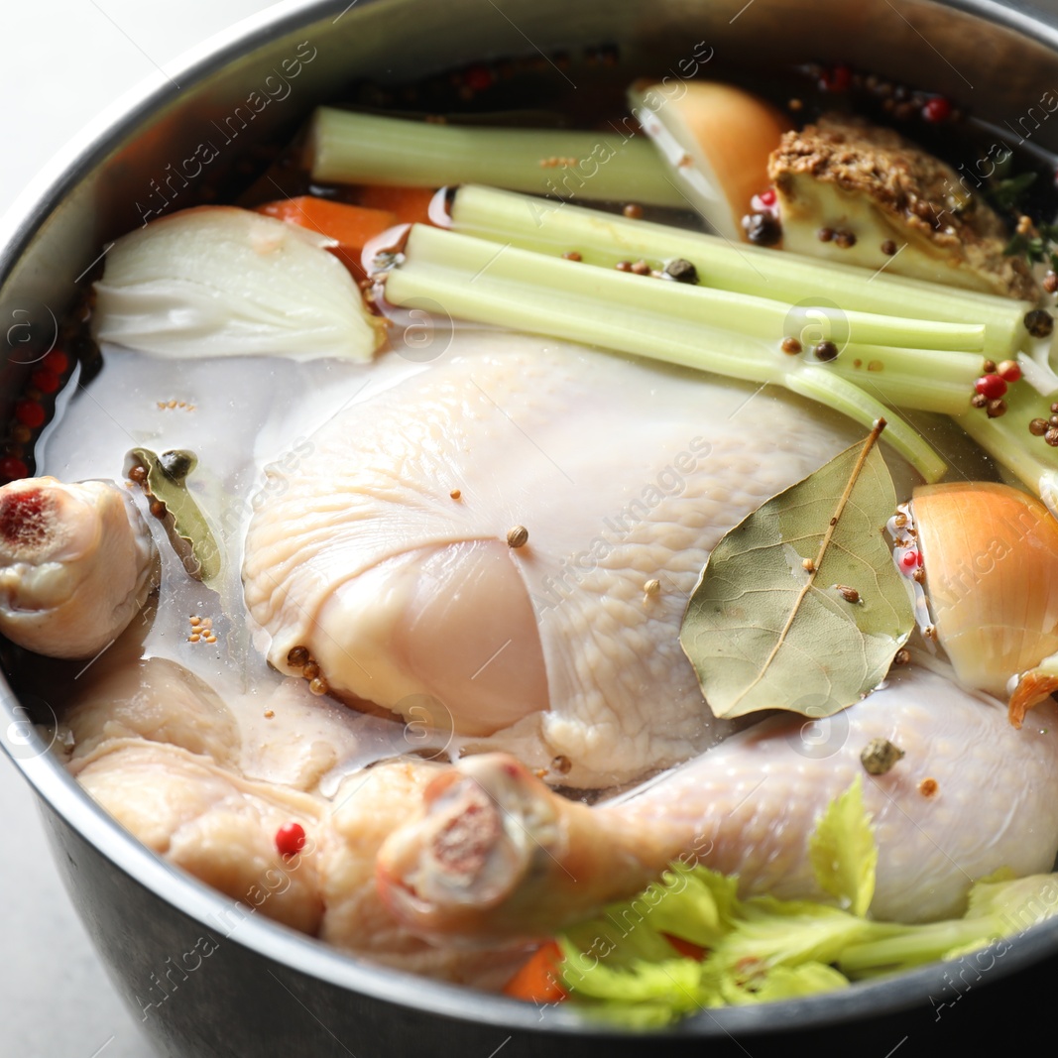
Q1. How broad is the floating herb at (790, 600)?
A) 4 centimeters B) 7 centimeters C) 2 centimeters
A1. A

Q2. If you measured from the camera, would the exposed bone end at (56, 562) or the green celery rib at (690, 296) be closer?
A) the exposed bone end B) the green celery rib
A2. A

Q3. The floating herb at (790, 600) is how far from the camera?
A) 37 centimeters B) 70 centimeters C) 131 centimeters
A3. A

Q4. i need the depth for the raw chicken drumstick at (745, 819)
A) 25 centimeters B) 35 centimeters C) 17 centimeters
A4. B

